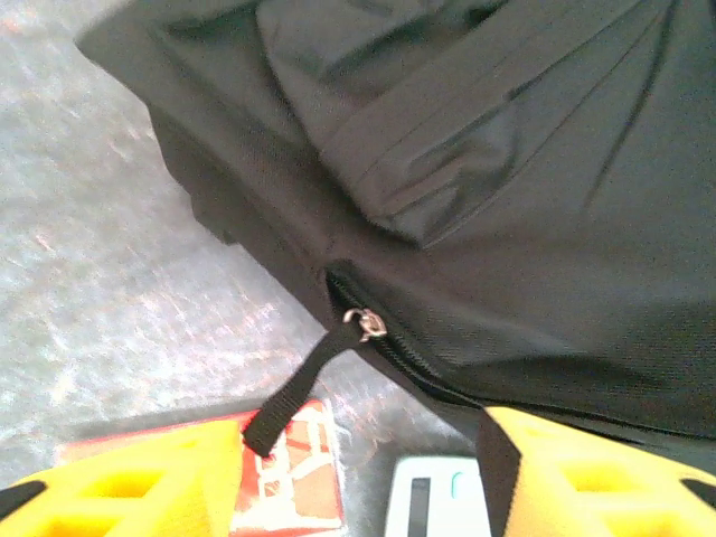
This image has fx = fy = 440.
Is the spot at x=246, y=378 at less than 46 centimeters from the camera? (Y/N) Y
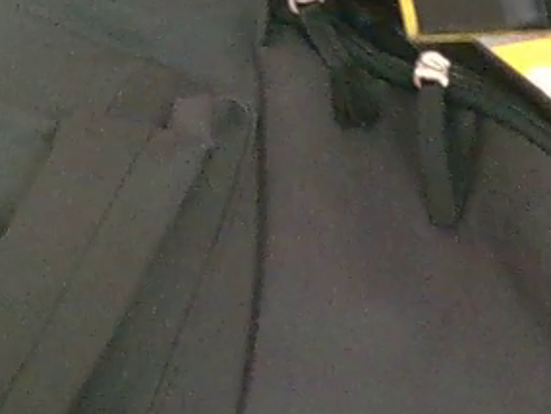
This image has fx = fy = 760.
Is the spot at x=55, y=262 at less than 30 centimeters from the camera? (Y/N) Y
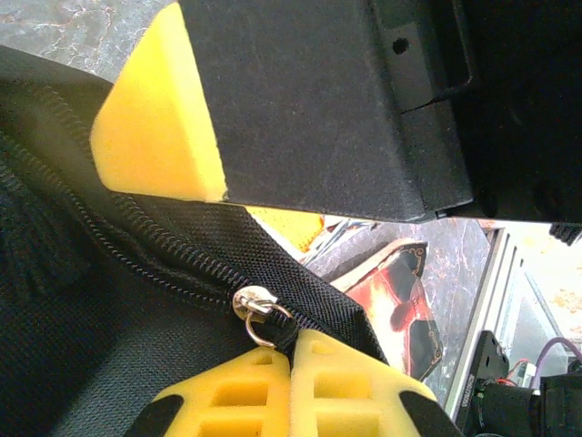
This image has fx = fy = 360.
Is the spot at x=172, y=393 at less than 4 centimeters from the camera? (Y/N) N
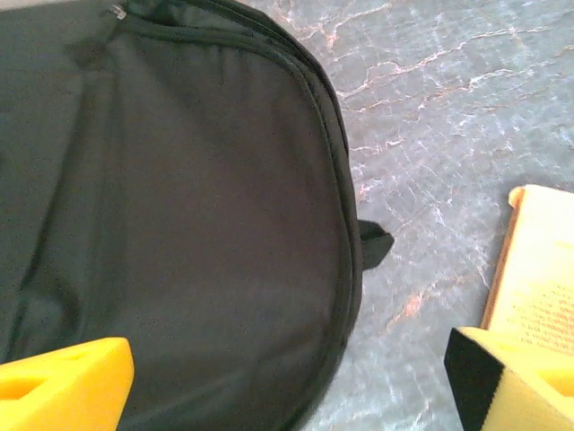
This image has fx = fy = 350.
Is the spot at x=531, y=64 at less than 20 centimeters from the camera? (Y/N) N
